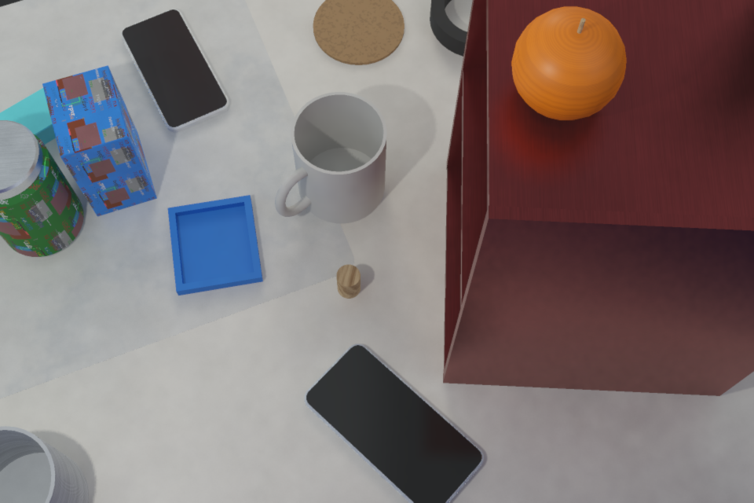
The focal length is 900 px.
1. Point (x=512, y=117) and point (x=20, y=126): which is further from the camera?
Point (x=20, y=126).
2. If I'm looking through this camera, how far away is the cylinder at (x=348, y=281), in cm?
84.1 cm.
3. Depth to point (x=453, y=271), please. (in cm)
87.1 cm.
4. Straight-line distance, the tray at (x=214, y=245) to point (x=178, y=220), in cm?
4.7 cm.
5. What is the depth value of the phone at (x=393, y=427), in cm?
80.9 cm.
6. Estimate how far from the lens point (x=26, y=195) is. (in cm)
78.2 cm.
